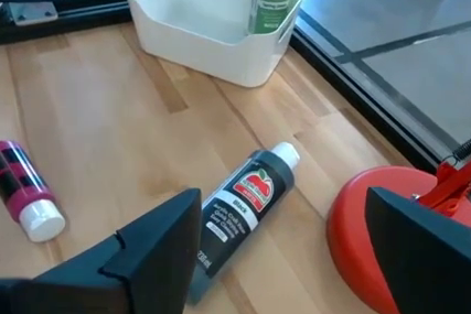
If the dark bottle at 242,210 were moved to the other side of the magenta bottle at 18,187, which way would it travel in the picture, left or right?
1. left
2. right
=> 1
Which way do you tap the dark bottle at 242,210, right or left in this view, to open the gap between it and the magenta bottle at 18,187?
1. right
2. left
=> 1
